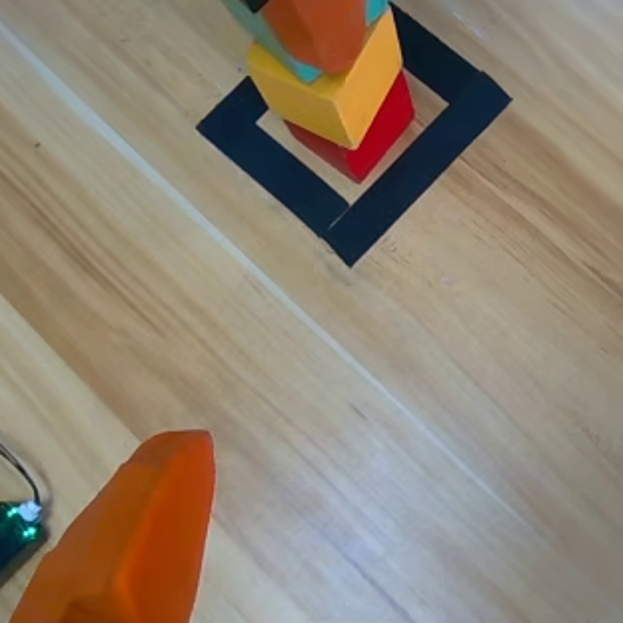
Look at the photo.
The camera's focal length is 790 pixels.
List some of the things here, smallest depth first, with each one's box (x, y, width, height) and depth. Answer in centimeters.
yellow block: [248, 10, 155, 138]; 27.8 cm
red block: [286, 70, 129, 112]; 32.8 cm
black square tape outline: [198, 6, 313, 260]; 34.3 cm

